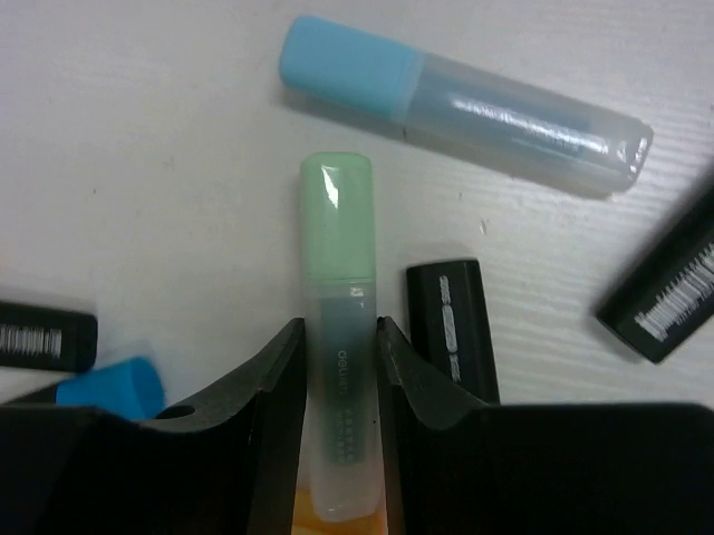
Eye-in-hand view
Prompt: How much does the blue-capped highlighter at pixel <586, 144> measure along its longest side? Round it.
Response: 12 cm

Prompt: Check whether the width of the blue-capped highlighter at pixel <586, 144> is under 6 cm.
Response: yep

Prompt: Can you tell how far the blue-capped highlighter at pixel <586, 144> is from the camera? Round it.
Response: 13 cm

